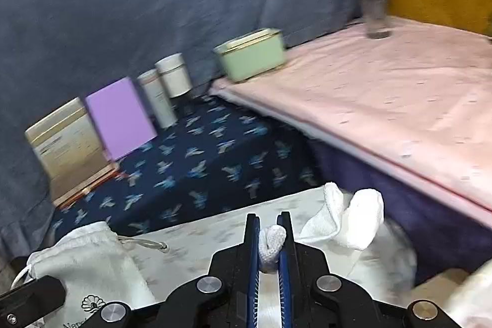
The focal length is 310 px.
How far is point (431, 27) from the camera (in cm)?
94.3
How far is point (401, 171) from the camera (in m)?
0.433
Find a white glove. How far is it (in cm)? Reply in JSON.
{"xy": [347, 217], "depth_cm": 15.3}
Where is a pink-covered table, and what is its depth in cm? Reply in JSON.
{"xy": [467, 122], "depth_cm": 45.9}
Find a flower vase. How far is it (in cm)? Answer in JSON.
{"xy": [372, 12], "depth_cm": 96.3}
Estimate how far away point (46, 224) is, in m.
0.810
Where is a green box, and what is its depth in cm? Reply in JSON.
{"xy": [252, 57], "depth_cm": 88.2}
